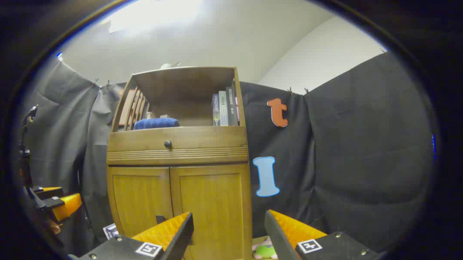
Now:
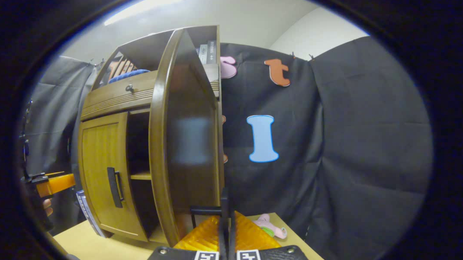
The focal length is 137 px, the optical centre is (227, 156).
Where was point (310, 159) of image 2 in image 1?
[304, 189]
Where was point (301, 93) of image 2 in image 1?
[297, 132]
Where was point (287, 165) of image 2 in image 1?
[286, 197]
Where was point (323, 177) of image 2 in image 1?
[316, 202]
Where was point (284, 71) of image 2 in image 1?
[283, 111]
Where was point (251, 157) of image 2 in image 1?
[258, 193]
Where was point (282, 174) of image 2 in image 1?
[282, 203]
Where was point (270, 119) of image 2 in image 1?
[272, 160]
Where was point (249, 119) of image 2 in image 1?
[254, 160]
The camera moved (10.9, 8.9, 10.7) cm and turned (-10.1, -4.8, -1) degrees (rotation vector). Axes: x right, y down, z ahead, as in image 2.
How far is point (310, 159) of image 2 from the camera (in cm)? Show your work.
In image 1: (304, 189)
Lens distortion: too large to triangulate
Depth ~ 58.1 cm
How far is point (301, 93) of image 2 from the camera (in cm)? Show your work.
In image 1: (297, 132)
Lens distortion: too large to triangulate
Depth ~ 57.1 cm
